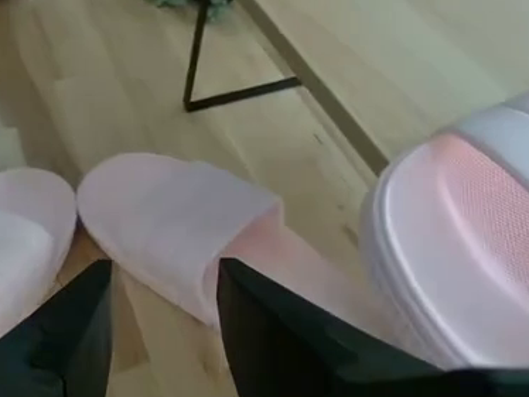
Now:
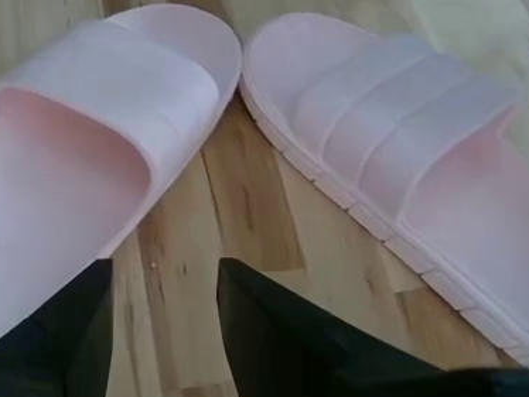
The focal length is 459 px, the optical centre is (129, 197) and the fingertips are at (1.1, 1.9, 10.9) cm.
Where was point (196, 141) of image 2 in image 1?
[42, 279]
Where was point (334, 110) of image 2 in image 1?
[140, 233]
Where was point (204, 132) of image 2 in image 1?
[48, 269]
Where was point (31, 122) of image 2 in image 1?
out of view
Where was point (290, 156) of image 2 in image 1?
[127, 268]
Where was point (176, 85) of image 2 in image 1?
[9, 244]
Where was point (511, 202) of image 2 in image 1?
[297, 274]
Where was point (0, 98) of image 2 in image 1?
out of view
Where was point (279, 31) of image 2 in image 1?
[105, 173]
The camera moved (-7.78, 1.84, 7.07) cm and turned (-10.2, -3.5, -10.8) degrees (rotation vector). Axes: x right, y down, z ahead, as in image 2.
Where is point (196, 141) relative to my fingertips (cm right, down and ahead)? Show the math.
Same point in image 1: (42, 279)
Lens distortion: small
Corrected for the turn = (42, 279) rotated by (10.2, 3.5, 10.8) degrees = (66, 182)
Shift in x = 66 - 196 = -130 px
Pixels from centre = 66 - 129 = -63 px
Depth = (focal length × move right - pixels from centre × move ahead) / shift = (459 × (-7.78) - (-63) × 7.07) / (-130) = (-3571.02 - (-445.41)) / (-130) = -3125.61 / (-130) = 24.0 cm
Right of the camera = (x - centre x) × depth / focal length = (196 - 129) × 24.0 / 459 = 3.5 cm
Down from the camera = (y - centre y) × depth / focal length = (141 - 197) × 24.0 / 459 = -2.9 cm
Offset = (right, down, depth) - fingertips = (3.5, -2.9, 24.0) - (1.1, 1.9, 10.9) = (2.4, -4.8, 13.1) cm
Would the fingertips close on that exact spot? no
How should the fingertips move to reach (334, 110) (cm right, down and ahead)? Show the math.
Same point in image 1: (140, 233)
Lens distortion: small
Corrected for the turn = (140, 233) rotated by (10.2, 3.5, 10.8) degrees = (169, 156)
Shift in x = 169 - 334 = -165 px
Pixels from centre = 169 - 129 = 40 px
Depth = (focal length × move right - pixels from centre × move ahead) / shift = (459 × (-7.78) - 40 × 7.07) / (-165) = (-3571.02 - 282.8) / (-165) = -3853.82 / (-165) = 23.4 cm
Right of the camera = (x - centre x) × depth / focal length = (334 - 129) × 23.4 / 459 = 10.5 cm
Down from the camera = (y - centre y) × depth / focal length = (110 - 197) × 23.4 / 459 = -4.4 cm
Offset = (right, down, depth) - fingertips = (10.5, -4.4, 23.4) - (1.1, 1.9, 10.9) = (9.4, -6.3, 12.5) cm
Would the fingertips close on that exact spot? no
